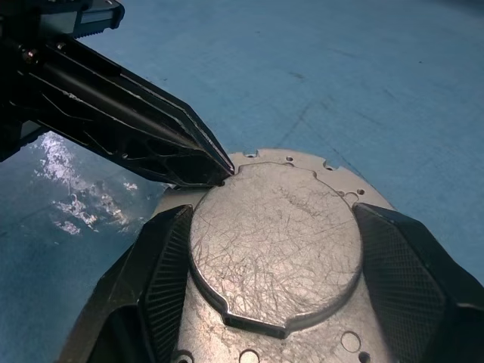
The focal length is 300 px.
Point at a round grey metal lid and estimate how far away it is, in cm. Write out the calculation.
Position in the image: (276, 246)
Endpoints: (209, 301), (341, 196)
Apparent size = sqrt((341 - 209)**2 + (301 - 196)**2) = 169 px
True size ~ 5.6 cm
Depth = focal length * true size / apparent size = 300 * 5.6 / 169 = 9.9 cm
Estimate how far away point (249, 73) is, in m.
0.245
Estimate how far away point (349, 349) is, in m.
0.079
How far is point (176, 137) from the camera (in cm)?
10.0
